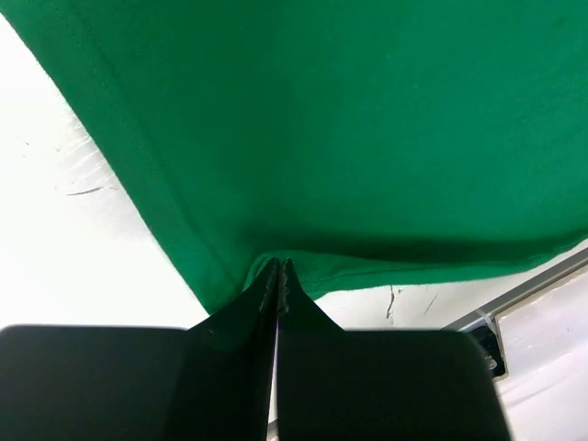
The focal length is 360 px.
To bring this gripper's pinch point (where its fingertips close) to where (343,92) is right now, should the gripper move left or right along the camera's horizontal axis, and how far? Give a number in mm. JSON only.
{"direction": "right", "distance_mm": 27}

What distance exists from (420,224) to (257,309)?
0.477 feet

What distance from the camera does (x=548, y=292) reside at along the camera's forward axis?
28.0cm

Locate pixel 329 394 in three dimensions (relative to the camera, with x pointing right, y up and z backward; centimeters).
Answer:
(0.3, -1.4, -3.0)

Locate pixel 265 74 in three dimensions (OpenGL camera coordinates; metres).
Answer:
(-0.011, 0.059, -0.142)

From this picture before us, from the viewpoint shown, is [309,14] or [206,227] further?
[206,227]

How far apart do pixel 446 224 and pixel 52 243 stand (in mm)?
206

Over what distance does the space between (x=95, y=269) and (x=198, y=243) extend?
2.02 inches

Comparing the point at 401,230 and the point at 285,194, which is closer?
the point at 285,194

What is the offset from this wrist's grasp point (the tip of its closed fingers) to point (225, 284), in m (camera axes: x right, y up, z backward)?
(-0.031, -0.016, -0.048)

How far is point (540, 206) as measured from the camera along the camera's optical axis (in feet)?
0.742

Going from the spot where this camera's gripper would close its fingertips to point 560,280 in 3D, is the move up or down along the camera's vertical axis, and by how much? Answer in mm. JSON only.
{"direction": "down", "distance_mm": 28}

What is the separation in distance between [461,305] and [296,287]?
21.7cm

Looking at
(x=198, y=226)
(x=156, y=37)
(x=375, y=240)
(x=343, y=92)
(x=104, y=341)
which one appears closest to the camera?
(x=104, y=341)

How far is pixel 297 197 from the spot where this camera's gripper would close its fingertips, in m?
0.042

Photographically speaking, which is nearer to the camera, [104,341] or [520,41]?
[104,341]

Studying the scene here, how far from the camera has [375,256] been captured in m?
0.214

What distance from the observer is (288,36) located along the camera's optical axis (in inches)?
5.33

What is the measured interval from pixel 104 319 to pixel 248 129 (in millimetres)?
130

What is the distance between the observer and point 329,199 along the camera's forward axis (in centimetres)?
18.4

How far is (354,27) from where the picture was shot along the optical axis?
0.457 feet

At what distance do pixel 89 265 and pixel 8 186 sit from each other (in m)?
0.049

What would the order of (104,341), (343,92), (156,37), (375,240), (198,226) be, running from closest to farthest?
(104,341) < (156,37) < (343,92) < (198,226) < (375,240)

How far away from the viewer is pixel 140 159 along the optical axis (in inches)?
5.87

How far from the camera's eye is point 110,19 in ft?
0.390

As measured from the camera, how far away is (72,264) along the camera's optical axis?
0.555 feet

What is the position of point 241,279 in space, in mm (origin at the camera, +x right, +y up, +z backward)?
(-29, -31, -198)
